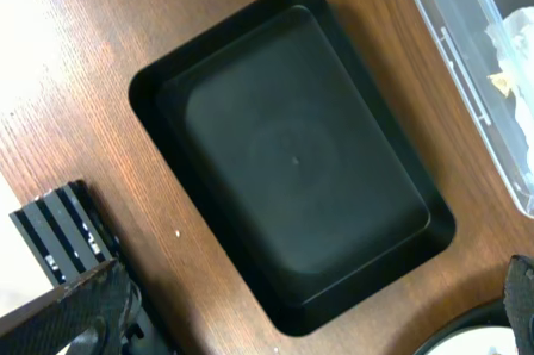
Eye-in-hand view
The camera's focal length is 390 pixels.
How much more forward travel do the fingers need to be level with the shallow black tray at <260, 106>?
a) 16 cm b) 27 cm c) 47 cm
b
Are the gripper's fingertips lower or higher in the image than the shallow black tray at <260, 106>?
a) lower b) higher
a
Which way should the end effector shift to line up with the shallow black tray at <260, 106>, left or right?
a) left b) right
a
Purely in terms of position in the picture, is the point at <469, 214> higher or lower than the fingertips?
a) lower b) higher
b
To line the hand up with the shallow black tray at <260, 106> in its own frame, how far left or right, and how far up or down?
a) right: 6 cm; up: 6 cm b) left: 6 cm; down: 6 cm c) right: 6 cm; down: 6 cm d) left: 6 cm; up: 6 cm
b
